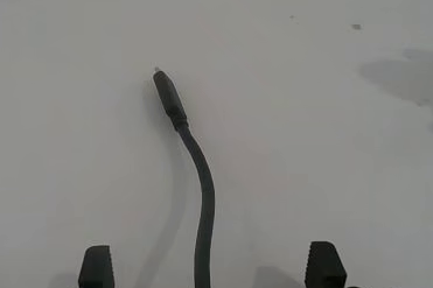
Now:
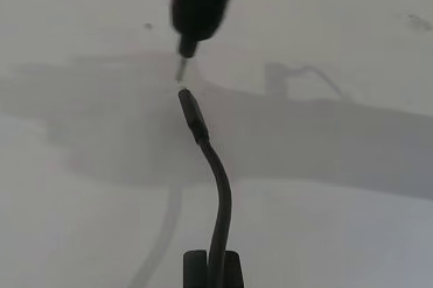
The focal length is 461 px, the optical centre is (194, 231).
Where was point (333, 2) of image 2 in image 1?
out of view
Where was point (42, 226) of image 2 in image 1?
[223, 224]
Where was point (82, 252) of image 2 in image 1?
[261, 256]
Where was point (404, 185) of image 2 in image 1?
out of view
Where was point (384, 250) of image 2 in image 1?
out of view
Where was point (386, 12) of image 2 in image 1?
out of view
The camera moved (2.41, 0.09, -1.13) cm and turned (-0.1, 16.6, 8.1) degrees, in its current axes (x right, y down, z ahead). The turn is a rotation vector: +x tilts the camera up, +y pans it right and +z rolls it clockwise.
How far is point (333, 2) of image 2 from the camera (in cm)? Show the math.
Same point in image 1: out of view, so can't triangulate
Depth ≈ 33.4 cm
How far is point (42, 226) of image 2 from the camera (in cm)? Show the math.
Same point in image 1: (223, 224)
Lens distortion: small
With the camera's turn undone = (223, 224) rotated by (0.1, -16.6, -8.1) degrees = (87, 229)
Parallax in x = 87 - 42 = 45 px
Pixels from centre = 87 - 194 = -107 px
Depth = (focal length × move right - pixels from centre × move ahead) / parallax = (461 × 2.41 - (-107) × (-1.13)) / 45 = (1111.01 - 120.91) / 45 = 990.1 / 45 = 22.0 cm
